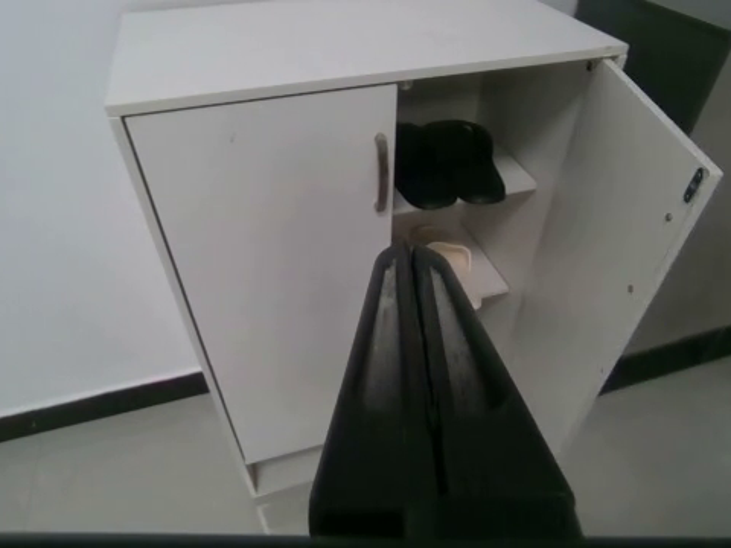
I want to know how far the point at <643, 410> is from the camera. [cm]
108.3
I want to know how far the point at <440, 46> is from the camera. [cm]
48.9
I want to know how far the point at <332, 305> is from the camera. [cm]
62.8
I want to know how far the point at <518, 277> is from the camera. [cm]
78.5
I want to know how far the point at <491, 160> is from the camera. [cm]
70.9
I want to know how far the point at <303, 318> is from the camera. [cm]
62.9
